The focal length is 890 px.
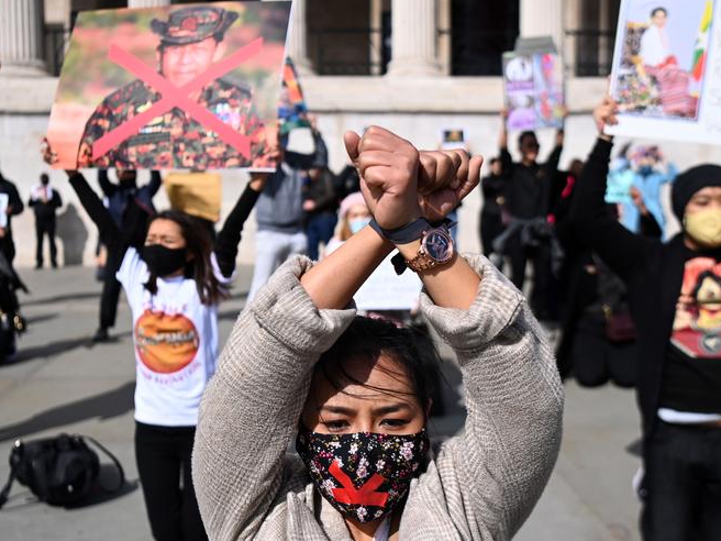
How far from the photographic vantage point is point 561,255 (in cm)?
905

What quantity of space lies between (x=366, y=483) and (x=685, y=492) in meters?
2.88

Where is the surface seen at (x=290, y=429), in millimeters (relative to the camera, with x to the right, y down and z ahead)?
(-134, 304, 1697)

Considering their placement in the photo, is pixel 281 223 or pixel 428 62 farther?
pixel 428 62

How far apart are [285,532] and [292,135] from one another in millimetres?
15062

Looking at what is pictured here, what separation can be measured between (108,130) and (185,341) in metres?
1.05

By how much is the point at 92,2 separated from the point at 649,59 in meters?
19.3

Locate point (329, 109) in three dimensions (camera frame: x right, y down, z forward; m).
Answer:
(-0.61, -3.11, 17.08)

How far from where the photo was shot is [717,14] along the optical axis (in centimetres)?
427

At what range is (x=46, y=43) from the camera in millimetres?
20081

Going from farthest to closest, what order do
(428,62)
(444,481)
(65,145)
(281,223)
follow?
(428,62), (281,223), (65,145), (444,481)

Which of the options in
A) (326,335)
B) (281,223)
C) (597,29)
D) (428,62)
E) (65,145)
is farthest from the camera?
(597,29)

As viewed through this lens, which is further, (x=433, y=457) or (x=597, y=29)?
(x=597, y=29)

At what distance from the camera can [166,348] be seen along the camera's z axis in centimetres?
416

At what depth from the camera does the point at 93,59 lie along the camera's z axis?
3.85 m

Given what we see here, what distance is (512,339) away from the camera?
1572mm

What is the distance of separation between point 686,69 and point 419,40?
1363cm

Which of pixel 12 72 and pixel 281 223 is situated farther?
pixel 12 72

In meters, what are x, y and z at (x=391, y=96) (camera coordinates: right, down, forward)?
(0.60, -3.38, 17.14)

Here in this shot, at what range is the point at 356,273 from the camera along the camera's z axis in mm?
1557

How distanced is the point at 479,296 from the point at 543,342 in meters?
0.22

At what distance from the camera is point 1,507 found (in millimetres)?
4685

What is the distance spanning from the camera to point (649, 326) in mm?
4196
